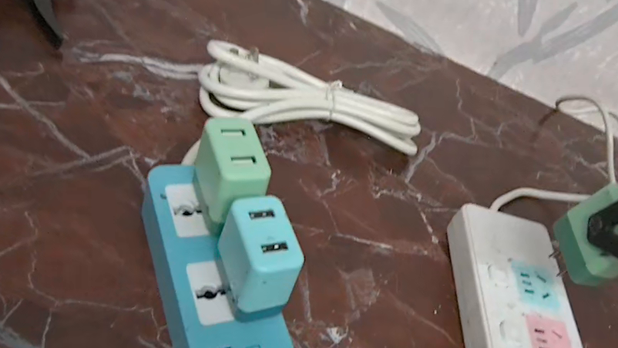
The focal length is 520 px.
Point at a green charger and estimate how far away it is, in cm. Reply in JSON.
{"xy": [232, 167], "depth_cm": 25.4}
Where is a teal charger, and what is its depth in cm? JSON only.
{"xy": [262, 255], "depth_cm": 23.2}
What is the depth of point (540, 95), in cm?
65.3
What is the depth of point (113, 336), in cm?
26.1
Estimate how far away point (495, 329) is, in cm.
32.9
